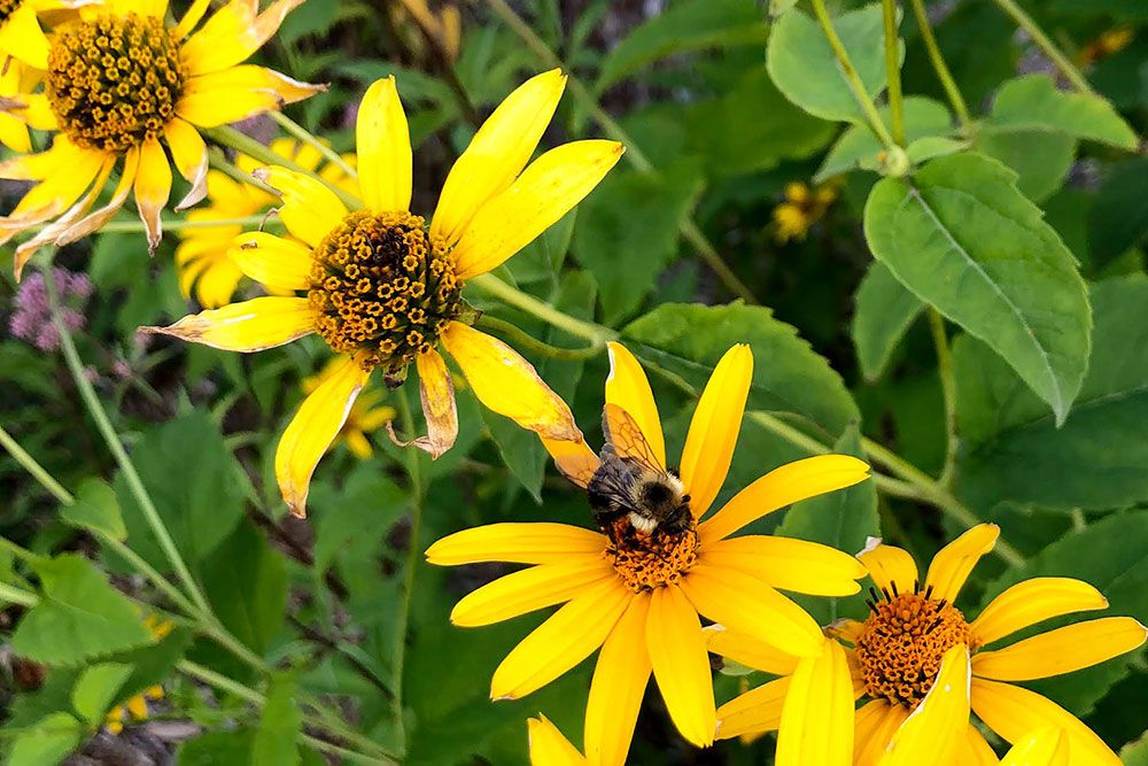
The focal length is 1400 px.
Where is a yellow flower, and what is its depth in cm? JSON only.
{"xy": [406, 273], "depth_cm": 16.5}
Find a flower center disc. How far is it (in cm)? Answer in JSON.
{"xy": [382, 288], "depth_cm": 16.5}
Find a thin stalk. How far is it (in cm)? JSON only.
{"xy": [118, 450], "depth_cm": 20.0}
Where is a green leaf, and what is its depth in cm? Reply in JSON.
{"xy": [986, 268], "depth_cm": 16.9}
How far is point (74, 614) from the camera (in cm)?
18.1
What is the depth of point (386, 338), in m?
0.167
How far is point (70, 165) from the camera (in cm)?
18.5
